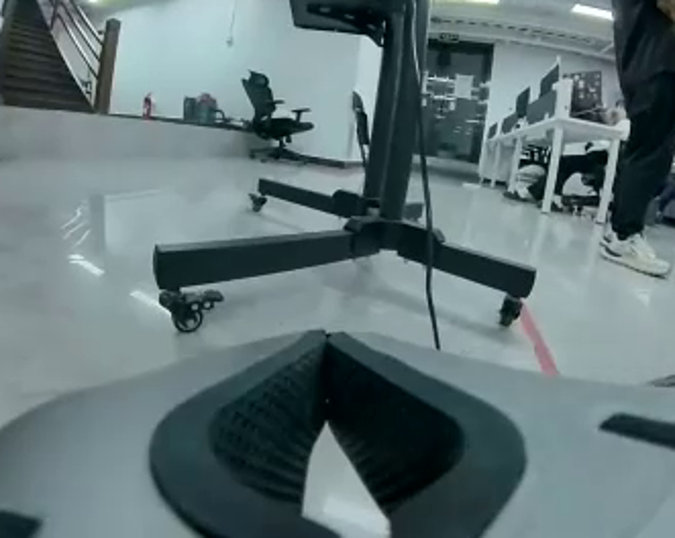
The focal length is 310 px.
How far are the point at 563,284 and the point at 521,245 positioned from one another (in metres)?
0.404

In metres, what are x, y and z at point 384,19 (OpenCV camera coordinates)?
(0.116, -0.557, 0.548)

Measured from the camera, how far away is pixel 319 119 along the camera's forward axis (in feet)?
10.692

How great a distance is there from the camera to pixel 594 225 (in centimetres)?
198.1

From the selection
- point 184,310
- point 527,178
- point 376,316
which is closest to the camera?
point 184,310

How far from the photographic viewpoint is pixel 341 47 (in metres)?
2.909

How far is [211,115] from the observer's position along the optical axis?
3.380 meters

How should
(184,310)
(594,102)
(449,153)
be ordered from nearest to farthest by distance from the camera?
(184,310) < (594,102) < (449,153)

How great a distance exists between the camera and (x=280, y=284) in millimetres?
573

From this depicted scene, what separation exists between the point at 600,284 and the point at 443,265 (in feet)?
2.090

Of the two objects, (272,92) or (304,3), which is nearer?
(304,3)

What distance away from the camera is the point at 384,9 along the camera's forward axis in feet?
1.683

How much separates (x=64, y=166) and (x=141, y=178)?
1.650 feet

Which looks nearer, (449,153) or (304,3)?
(304,3)

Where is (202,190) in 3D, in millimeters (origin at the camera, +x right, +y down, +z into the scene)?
(-590, -325, 1245)

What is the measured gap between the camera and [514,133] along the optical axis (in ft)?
9.625

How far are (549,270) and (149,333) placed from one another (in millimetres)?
1023

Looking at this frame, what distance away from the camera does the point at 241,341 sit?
0.404 metres

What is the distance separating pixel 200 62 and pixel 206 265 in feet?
14.841

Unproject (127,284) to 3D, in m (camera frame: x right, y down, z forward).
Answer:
(-0.346, 0.040, 0.461)

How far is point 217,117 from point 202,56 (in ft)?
3.464

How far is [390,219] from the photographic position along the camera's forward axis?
59.3cm

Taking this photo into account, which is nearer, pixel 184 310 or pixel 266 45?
pixel 184 310
